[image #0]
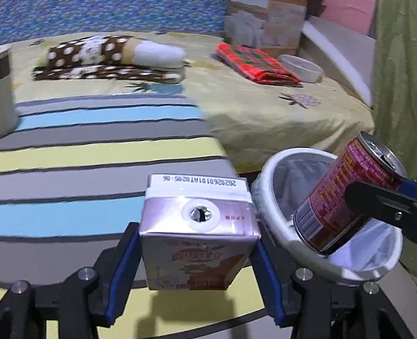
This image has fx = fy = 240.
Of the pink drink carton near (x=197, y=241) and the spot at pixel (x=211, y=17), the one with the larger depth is the spot at pixel (x=211, y=17).
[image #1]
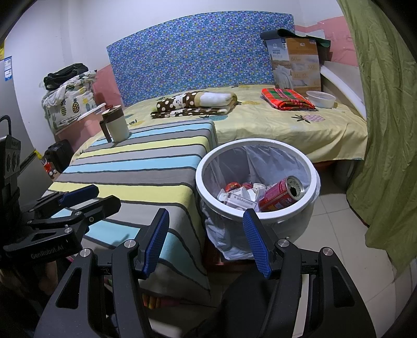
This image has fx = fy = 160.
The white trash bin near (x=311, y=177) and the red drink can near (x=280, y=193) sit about 7.7 cm from each other.
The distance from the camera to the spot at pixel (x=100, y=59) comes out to 116.7 cm.
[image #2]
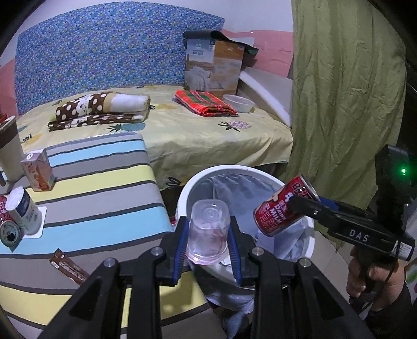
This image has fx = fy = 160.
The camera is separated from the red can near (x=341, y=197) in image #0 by 13.8 cm.
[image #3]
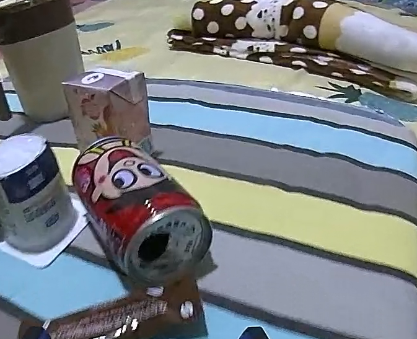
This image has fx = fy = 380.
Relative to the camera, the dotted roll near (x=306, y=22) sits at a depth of 62.9 cm.
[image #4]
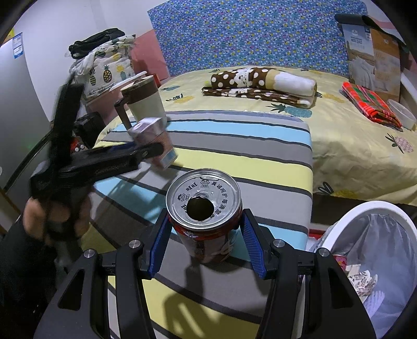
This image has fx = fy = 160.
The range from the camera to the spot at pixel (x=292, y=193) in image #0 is 41.7 cm.
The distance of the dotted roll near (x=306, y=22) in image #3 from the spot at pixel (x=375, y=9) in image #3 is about 66.6 cm.
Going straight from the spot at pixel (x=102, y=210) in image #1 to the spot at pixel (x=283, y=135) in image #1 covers 66.9 cm.
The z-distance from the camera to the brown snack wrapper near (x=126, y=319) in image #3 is 16.2 cm.
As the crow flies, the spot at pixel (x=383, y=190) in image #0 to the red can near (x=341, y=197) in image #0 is 3.1 cm.
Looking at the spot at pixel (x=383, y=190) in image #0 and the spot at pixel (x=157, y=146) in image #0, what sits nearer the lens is the spot at pixel (x=383, y=190) in image #0.
